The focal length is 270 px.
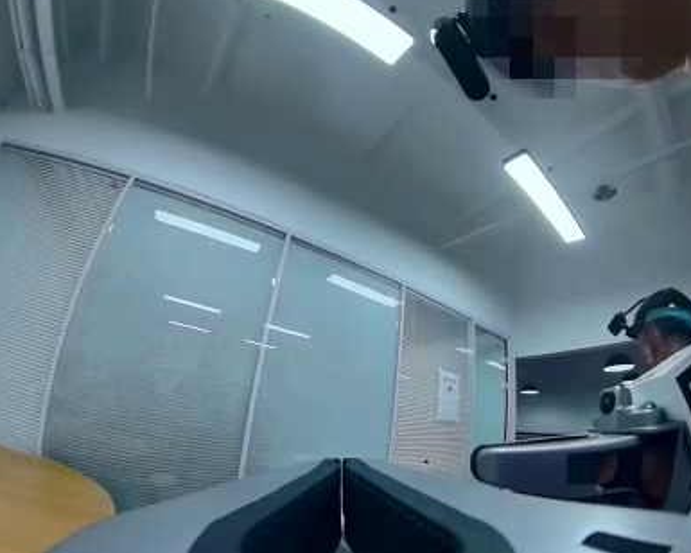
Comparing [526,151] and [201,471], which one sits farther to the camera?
[526,151]

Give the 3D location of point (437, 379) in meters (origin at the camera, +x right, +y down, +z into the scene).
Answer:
(0.817, 0.888, 2.192)

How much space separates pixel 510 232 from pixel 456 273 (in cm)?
98.0

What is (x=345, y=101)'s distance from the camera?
2.209 metres

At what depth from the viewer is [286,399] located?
1466mm

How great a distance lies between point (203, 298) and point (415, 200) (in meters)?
2.313

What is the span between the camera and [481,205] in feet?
9.488

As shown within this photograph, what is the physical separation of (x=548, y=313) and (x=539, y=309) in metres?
0.135

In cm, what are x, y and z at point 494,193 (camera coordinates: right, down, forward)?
(156.5, -93.4, 271.2)

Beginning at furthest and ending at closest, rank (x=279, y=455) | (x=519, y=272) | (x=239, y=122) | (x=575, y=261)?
(x=519, y=272) > (x=575, y=261) > (x=239, y=122) > (x=279, y=455)

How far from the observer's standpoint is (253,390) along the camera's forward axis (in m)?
1.386

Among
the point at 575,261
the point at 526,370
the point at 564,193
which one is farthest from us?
the point at 526,370

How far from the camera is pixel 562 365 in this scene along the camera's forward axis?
4137 millimetres

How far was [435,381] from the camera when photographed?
2.171 meters

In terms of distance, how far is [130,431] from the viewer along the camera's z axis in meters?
0.976

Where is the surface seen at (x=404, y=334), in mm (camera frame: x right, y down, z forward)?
(491, 471, 2158)

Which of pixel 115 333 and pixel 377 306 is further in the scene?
pixel 377 306

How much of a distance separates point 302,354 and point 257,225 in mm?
908

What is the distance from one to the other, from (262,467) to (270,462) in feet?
0.169

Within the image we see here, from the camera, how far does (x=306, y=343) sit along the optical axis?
166.8cm

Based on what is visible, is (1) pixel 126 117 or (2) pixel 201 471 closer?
(2) pixel 201 471

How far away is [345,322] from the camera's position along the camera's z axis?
74.22 inches

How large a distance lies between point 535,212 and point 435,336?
1922 mm
